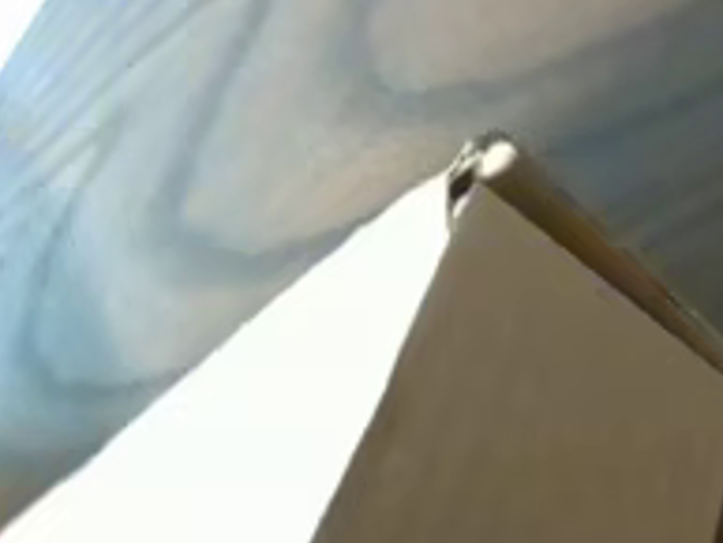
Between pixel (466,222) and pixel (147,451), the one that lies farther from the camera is pixel (147,451).
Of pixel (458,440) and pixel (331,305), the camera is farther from pixel (331,305).
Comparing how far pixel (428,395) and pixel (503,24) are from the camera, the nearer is pixel (428,395).
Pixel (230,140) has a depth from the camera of 289 mm.
